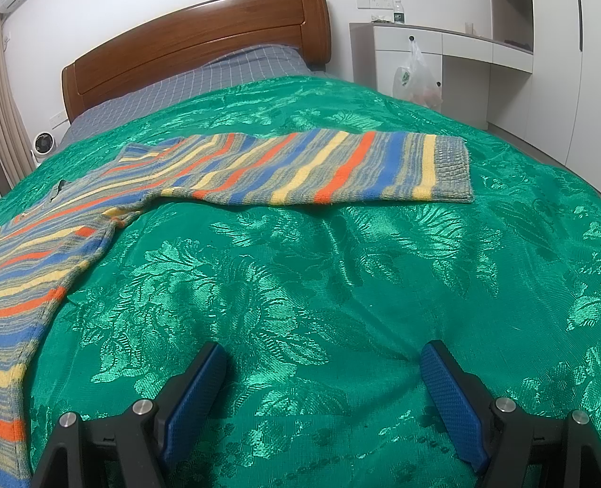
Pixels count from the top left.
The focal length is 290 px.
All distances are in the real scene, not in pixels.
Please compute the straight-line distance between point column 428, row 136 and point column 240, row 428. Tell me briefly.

9.4 inches

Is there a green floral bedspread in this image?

yes

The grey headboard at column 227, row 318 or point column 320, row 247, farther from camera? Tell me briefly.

This photo doesn't show any grey headboard.

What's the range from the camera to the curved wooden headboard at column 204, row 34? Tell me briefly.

About 53.7 inches from the camera.

